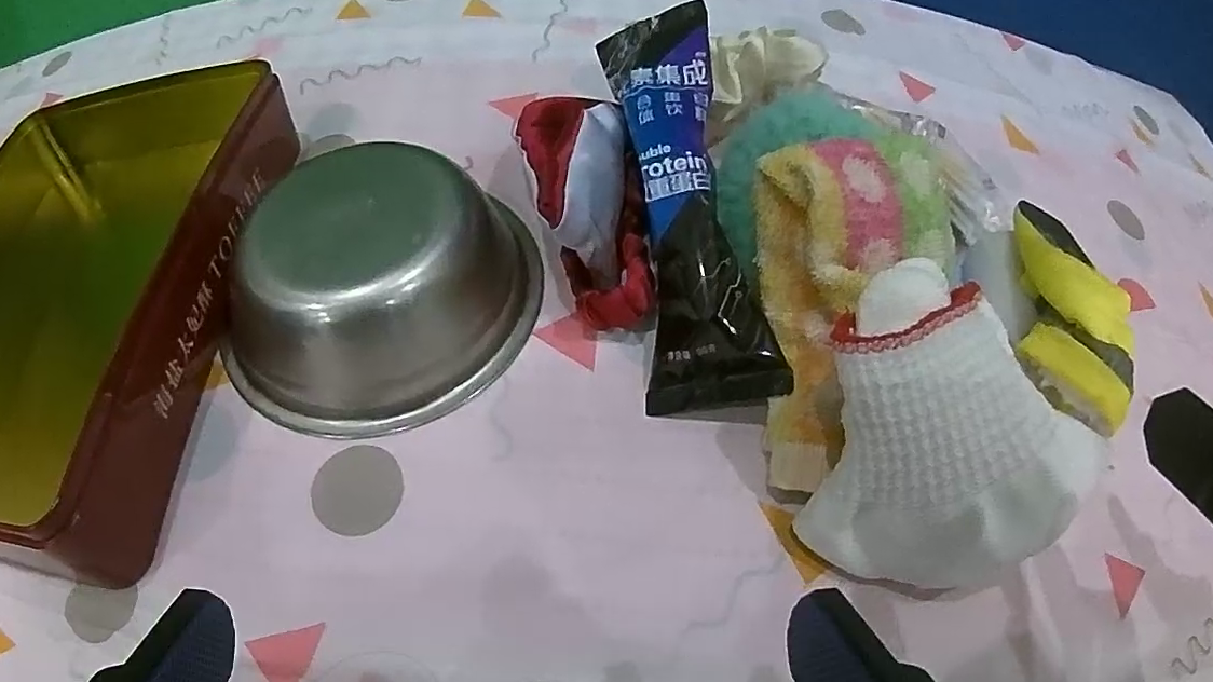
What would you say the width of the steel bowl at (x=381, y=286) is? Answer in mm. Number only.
113

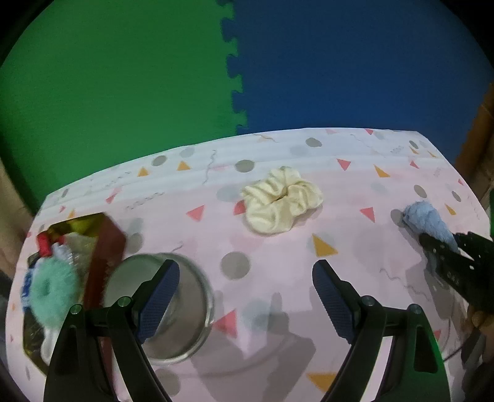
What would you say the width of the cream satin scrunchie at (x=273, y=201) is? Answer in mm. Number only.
60

